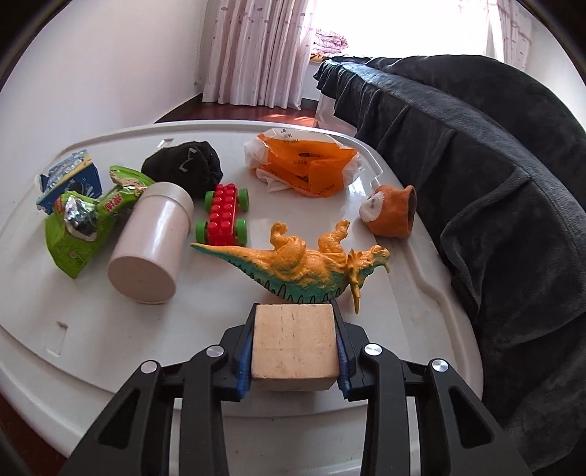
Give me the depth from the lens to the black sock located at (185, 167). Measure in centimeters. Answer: Approximately 16.8 cm.
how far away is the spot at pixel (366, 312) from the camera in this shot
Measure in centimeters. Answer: Around 14.7 cm.
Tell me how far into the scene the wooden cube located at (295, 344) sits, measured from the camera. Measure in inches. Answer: The camera is 3.4 in from the wooden cube located at (295, 344).
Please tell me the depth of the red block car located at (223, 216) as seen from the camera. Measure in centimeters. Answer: I'd estimate 15.8 cm.
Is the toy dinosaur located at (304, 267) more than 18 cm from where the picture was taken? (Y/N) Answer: N
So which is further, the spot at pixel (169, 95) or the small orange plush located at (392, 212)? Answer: The spot at pixel (169, 95) sits farther back.
